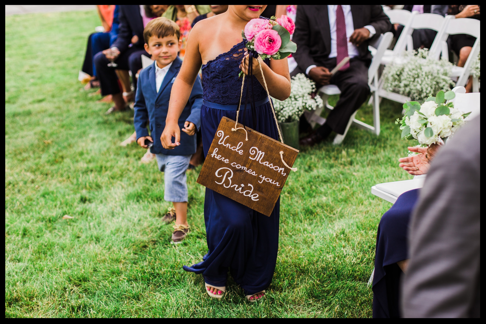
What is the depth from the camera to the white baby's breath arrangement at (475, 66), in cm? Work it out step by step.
Edge pixels: (479, 52), (479, 78)
Physical size parallel to the image plane ~ 35.8 cm
Apparent size = 78 - 52 = 26 px
Focal length ~ 350 px
Distance from the camera = focal length * physical size / apparent size = 350 * 35.8 / 26 = 481.9 cm
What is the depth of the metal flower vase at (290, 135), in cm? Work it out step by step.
Edge pixels: (297, 120), (297, 149)
Physical size parallel to the image plane ~ 35.2 cm
Apparent size = 149 - 120 = 29 px
Distance from the camera = focal length * physical size / apparent size = 350 * 35.2 / 29 = 424.8 cm
